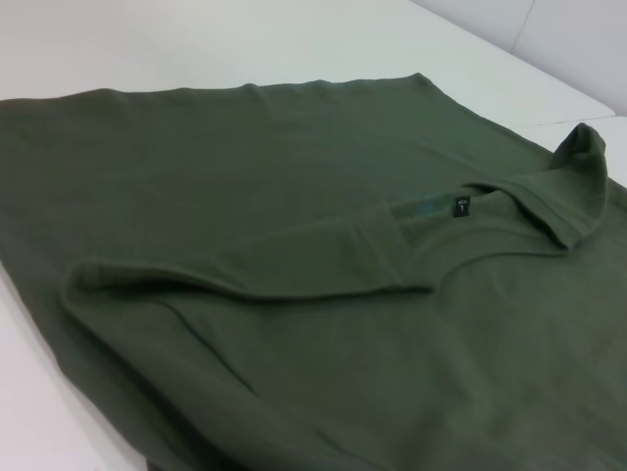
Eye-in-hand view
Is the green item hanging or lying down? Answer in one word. Lying
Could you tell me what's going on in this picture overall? A dark green garment, which looks like a shirt, is laid out on a white surface. Its neckline is partly bunched up, and a small black tag shows inside it. The surroundings are plain and pale.
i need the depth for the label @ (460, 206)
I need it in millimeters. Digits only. 449
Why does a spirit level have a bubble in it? The bubble rises to the highest point of the tube, so it sits in the middle when the surface is level.
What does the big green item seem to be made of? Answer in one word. Fabric
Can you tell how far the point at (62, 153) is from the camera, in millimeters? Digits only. 373
